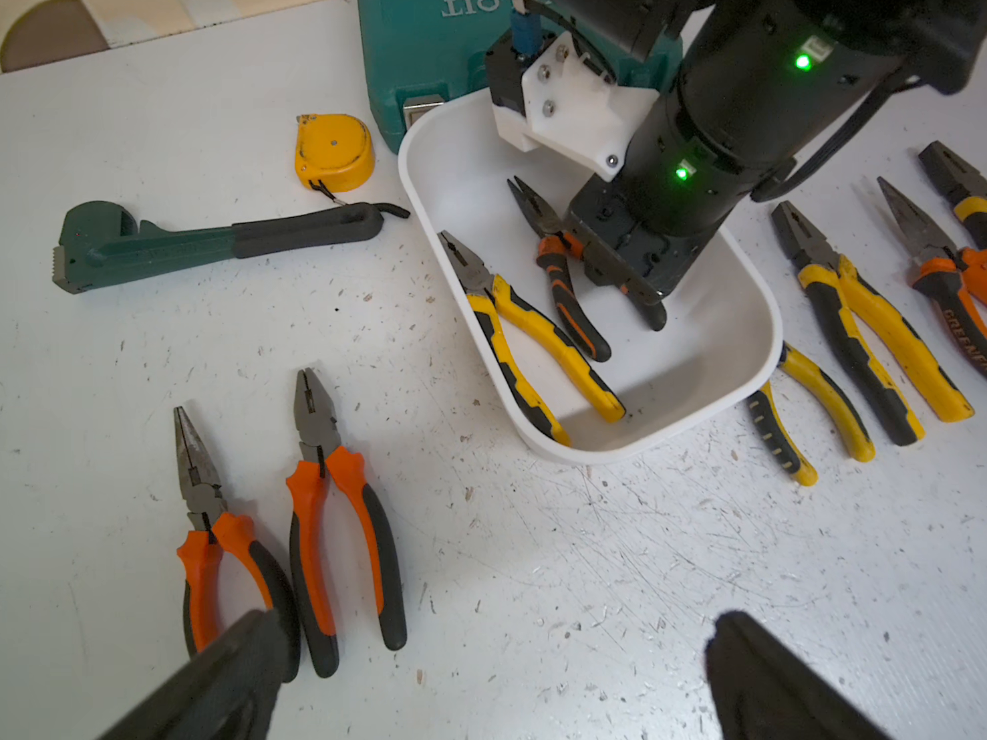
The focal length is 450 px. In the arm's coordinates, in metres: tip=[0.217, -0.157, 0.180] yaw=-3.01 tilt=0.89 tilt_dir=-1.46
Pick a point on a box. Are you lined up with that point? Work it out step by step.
Box: at (691, 376)
Going straight down, the gripper lands at: (489, 605)
Offset right in the image ≈ 0.133 m
Offset up in the image ≈ 0.128 m
Image right, in the arm's axes = (cos(yaw), sin(yaw)) = (cos(-3.01), sin(-3.01)) = (-0.991, -0.131)
Image up, in the arm's axes = (-sin(yaw), cos(yaw)) = (0.131, -0.991)
Move = offset right × image right + offset up × image up = 0.133 × (-0.991, -0.131) + 0.128 × (0.131, -0.991) = (-0.115, -0.144) m
New position = tip + move = (0.217, -0.157) + (-0.115, -0.144) = (0.102, -0.301) m
Distance to move = √((-0.115)² + (-0.144)²) = 0.184 m
Lined up (within 0.02 m)? 0.184 ≥ 0.02, so no
